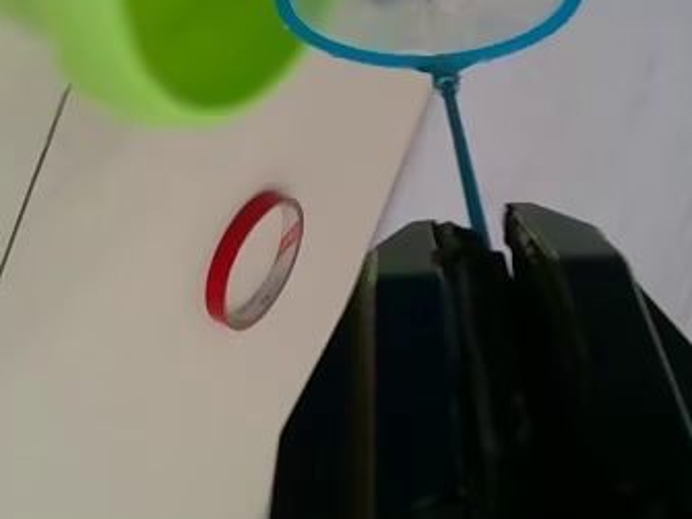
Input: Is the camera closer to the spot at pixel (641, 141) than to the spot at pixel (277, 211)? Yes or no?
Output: no
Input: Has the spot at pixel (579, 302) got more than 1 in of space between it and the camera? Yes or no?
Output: yes
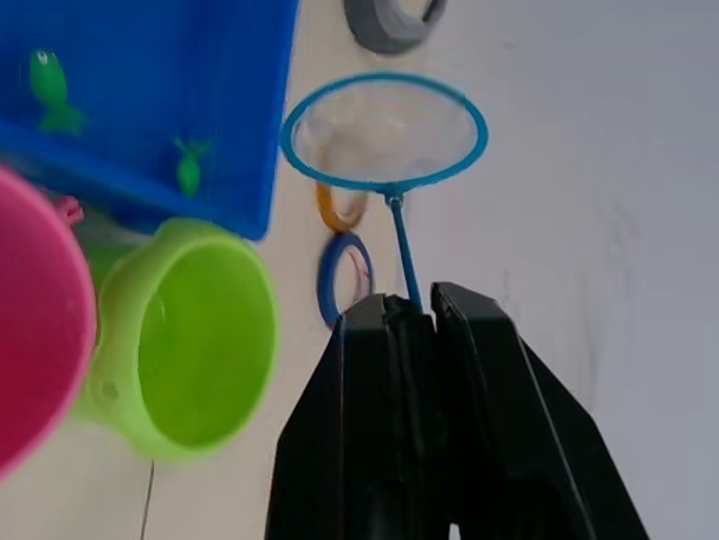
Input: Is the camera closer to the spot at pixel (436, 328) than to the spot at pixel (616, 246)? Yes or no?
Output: yes
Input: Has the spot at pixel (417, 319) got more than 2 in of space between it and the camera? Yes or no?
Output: yes
